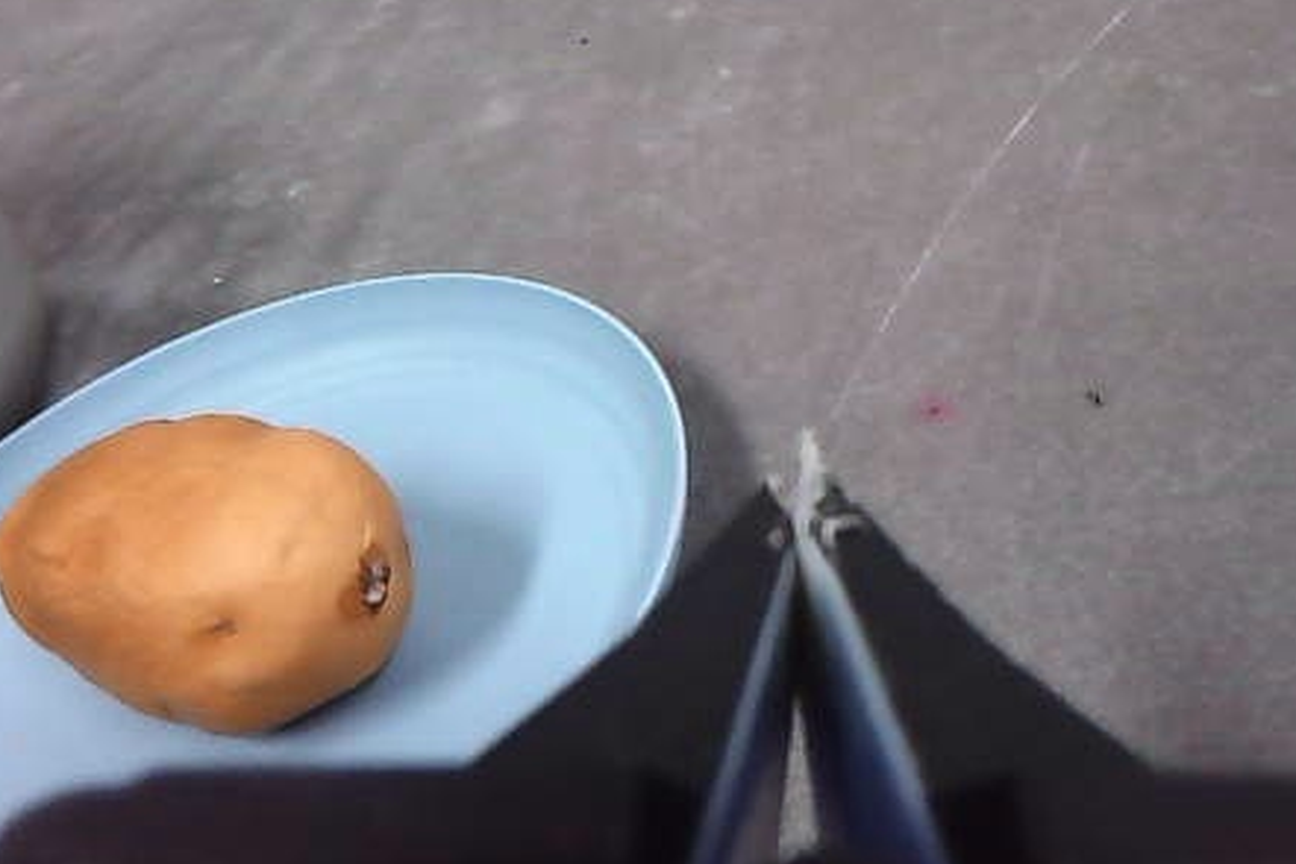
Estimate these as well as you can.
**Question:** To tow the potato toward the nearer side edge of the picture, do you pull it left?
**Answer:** yes

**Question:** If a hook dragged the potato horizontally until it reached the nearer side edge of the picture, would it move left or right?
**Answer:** left

